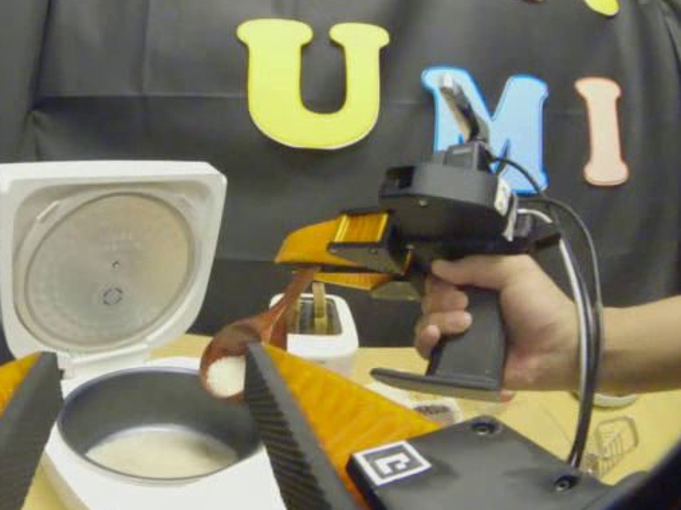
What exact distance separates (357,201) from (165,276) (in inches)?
23.60

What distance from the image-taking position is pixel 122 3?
2.531 feet

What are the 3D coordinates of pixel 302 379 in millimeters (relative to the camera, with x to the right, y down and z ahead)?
(-9, 45, 134)

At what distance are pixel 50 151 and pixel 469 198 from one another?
1004 millimetres

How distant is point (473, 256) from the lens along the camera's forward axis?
25.3 cm

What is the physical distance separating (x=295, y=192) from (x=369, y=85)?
0.325m

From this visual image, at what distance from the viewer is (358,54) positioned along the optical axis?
34.88 inches

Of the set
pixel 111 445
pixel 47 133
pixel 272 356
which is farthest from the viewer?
pixel 47 133

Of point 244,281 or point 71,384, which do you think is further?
point 244,281

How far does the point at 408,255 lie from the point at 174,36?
89.4cm

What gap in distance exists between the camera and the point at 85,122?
823 millimetres

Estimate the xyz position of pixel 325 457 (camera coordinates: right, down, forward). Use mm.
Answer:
(2, 55, 94)

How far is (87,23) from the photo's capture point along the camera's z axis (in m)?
0.763

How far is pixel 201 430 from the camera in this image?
0.484 meters

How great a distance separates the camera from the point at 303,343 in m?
0.577

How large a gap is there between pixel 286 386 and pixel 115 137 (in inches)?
37.21

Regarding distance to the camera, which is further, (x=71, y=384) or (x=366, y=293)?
(x=366, y=293)

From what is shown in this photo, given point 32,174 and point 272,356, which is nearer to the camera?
point 272,356

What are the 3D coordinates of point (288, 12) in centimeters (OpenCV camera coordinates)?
(-7.2, -63.2, 85.6)

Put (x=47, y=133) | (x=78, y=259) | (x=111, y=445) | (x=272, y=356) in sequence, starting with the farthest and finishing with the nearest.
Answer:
(x=47, y=133)
(x=111, y=445)
(x=78, y=259)
(x=272, y=356)

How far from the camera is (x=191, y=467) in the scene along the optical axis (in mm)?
427

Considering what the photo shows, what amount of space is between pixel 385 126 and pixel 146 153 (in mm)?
563

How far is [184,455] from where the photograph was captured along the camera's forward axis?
443mm
